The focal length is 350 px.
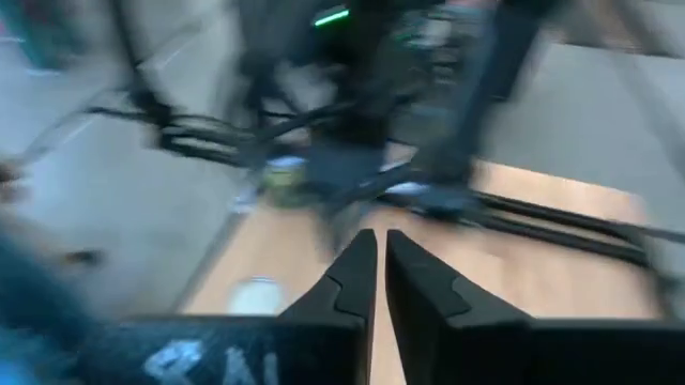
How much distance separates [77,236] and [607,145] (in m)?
2.973

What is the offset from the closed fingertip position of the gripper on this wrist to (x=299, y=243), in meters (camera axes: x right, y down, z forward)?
(-0.082, 0.069, 0.463)

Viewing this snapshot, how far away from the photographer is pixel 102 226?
149.2 centimetres

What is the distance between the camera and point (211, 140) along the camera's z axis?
78.9 centimetres

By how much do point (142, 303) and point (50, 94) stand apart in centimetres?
191.8

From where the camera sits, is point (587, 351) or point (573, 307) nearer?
point (587, 351)

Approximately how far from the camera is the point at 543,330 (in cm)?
3.5

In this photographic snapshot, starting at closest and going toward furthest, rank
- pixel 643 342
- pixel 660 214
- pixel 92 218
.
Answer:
1. pixel 643 342
2. pixel 92 218
3. pixel 660 214

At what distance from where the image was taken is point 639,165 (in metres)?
2.101

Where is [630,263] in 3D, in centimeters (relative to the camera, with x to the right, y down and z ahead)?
(52.3, 13.3, 62.1)

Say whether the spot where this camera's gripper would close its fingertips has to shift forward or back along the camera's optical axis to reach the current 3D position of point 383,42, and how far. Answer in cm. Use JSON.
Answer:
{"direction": "forward", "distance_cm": 12.9}

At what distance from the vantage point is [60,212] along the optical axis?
60.13 inches

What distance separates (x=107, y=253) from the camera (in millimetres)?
1401

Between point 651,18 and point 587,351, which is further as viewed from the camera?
point 651,18

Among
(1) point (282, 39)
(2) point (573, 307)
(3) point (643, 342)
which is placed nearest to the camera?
(3) point (643, 342)

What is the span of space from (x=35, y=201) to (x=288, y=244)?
1.641 metres

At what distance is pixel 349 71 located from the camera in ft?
0.784

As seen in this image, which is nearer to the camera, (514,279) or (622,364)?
(622,364)

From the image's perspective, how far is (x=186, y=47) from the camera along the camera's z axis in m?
2.855

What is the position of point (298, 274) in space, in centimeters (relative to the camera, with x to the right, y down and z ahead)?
(-6.8, 12.9, 53.3)

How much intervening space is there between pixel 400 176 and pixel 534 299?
17.65 inches

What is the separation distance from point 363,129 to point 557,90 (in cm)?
300.2

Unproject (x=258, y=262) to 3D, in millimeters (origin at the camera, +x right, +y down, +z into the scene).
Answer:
(-132, 113, 544)

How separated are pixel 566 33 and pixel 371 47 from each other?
404.5cm

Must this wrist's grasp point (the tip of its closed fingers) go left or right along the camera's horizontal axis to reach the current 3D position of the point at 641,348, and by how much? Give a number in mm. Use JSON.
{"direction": "right", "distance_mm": 19}

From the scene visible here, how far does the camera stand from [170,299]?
1.297 metres

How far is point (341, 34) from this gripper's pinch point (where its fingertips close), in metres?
0.158
